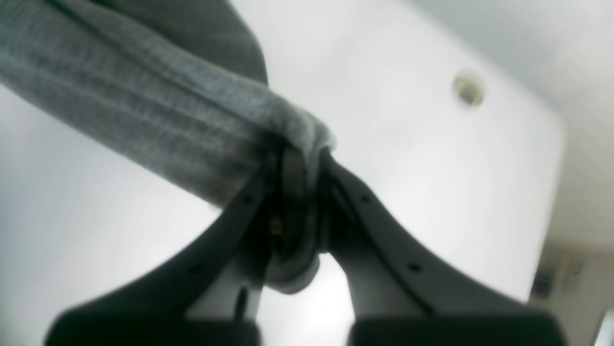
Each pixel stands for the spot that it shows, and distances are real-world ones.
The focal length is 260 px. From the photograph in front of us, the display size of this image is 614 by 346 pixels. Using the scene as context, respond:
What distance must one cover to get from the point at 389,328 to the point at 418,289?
1.6 cm

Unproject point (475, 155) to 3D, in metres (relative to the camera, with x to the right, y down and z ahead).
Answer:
(0.274, -0.029, 0.430)

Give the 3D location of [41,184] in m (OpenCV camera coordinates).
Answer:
(-0.275, 0.011, 0.267)

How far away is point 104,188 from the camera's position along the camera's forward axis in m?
0.28

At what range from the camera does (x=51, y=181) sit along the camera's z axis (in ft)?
0.89

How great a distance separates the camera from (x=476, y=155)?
1.414ft

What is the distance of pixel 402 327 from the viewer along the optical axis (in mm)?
39

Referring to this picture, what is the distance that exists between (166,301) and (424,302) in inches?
1.89

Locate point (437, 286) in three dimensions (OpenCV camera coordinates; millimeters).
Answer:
(26, 23, 53)

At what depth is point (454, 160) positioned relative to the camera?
41.6cm

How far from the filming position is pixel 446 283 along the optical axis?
5.4 centimetres

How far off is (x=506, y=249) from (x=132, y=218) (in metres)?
0.54

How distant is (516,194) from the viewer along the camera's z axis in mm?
447

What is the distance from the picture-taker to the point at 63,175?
10.76 inches

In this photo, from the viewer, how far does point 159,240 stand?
29.2 centimetres
